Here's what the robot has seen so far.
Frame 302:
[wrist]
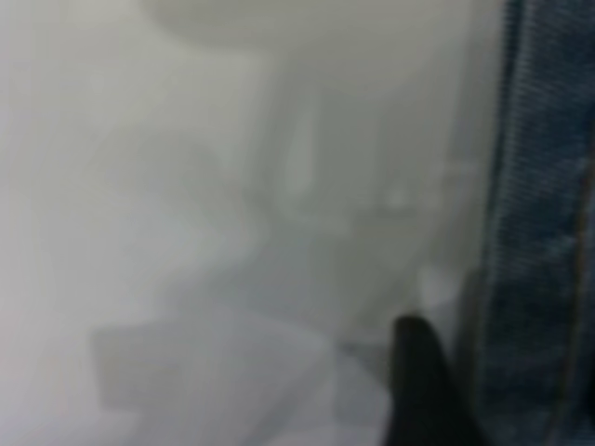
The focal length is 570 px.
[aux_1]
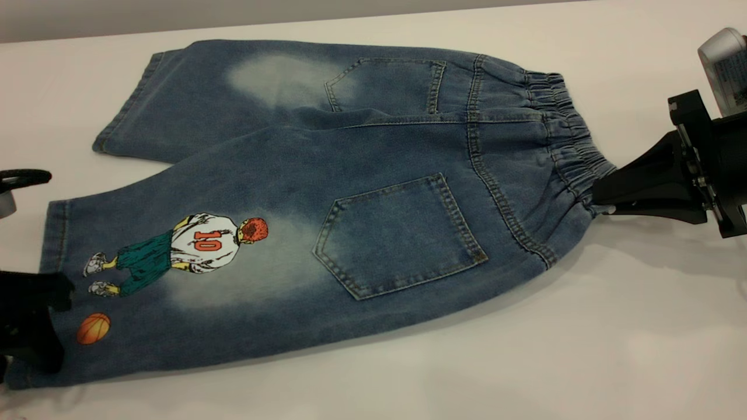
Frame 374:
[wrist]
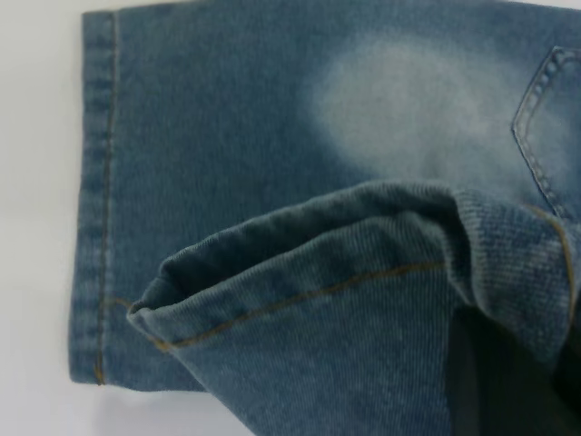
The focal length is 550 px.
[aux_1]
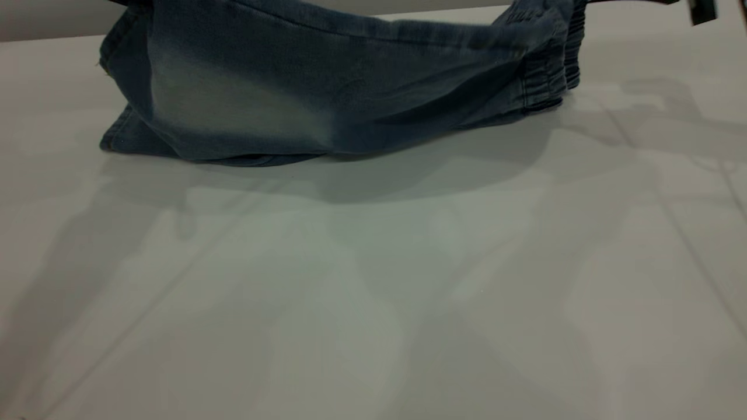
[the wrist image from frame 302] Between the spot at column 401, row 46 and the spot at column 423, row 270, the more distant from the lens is the spot at column 423, row 270.
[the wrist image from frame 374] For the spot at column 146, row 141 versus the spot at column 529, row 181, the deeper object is the spot at column 529, row 181.
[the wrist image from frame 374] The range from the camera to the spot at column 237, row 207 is 10.6in.
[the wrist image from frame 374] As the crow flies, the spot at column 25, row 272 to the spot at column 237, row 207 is 3.9in.
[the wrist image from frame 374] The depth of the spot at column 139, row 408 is 9.9in.
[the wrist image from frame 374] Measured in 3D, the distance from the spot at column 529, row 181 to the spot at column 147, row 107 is 8.2in.
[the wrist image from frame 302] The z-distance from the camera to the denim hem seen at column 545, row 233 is 4.2in.
